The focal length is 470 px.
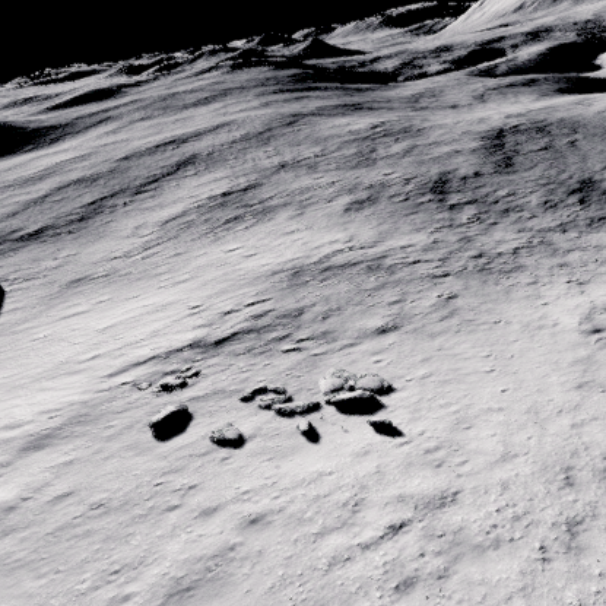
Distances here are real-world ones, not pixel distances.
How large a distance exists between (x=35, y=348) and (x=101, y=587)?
19.4 m

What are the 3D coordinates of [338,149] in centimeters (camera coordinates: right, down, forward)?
(460, -1948, 5857)

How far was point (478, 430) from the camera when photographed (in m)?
12.0

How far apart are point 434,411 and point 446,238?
19477mm

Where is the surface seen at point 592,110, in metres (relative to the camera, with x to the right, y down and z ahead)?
(35.70, -23.80, 54.62)

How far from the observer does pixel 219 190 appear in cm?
5460

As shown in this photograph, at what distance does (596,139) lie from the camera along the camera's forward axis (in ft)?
148

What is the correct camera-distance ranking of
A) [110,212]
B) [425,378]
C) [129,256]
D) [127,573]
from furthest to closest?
[110,212] > [129,256] > [425,378] > [127,573]

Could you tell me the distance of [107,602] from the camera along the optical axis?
8778 mm

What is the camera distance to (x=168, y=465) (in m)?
12.7

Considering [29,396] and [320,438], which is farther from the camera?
[29,396]

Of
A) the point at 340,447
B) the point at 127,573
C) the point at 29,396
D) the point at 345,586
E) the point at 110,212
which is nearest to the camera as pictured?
the point at 345,586

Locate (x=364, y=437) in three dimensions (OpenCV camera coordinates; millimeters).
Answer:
(1678, 3576, 12483)

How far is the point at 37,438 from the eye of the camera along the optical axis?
50.0 feet

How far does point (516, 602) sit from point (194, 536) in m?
6.19

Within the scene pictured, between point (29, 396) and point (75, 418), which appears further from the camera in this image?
point (29, 396)

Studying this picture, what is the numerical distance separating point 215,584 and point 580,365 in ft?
41.0

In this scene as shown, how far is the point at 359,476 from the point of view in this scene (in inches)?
429

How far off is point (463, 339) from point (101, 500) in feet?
42.9

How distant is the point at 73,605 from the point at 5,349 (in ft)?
71.1

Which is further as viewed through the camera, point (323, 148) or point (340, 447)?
point (323, 148)

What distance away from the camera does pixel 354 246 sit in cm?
3078

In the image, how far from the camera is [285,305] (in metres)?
23.5
